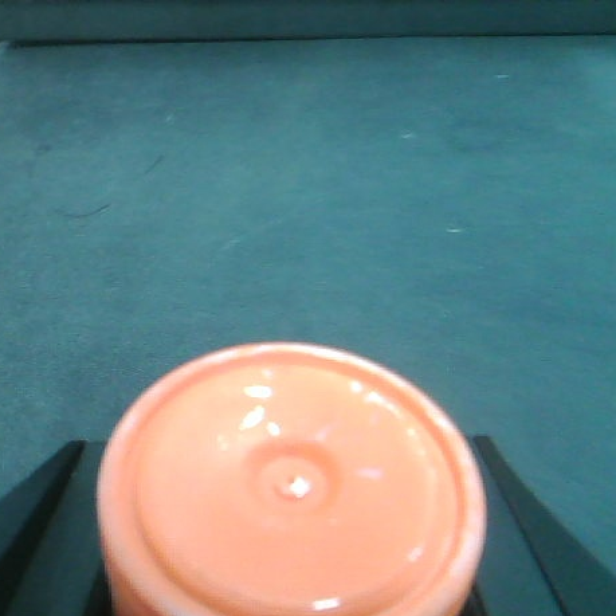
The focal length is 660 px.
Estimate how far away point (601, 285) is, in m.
0.406
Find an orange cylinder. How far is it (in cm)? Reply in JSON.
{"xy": [290, 495], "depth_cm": 8.2}
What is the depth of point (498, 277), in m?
0.414
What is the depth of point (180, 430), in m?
0.089
